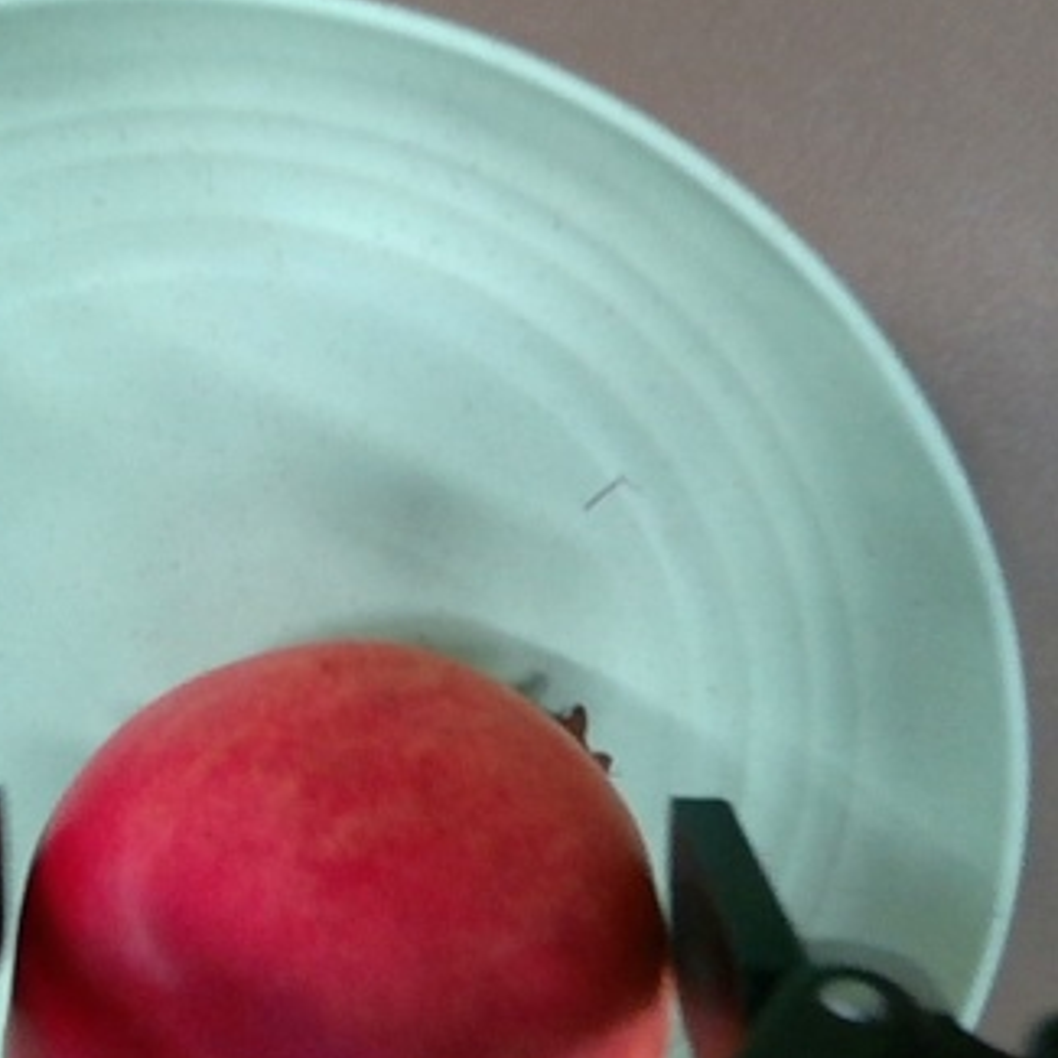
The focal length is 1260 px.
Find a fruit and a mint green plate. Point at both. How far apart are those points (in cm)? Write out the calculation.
Fruit: at (343, 900), depth ~ 12.8 cm
Mint green plate: at (47, 346), depth ~ 17.4 cm
Difference in the image plane ~ 7.2 cm
Depth difference = 17.4 - 12.8 = 4.6 cm
Straight-line distance = sqrt(difference in the image plane**2 + depth difference**2) = sqrt(7.2**2 + 4.6**2) = 8.5 cm
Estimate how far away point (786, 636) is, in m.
0.178
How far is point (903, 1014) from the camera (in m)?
0.105
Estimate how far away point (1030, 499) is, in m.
0.184
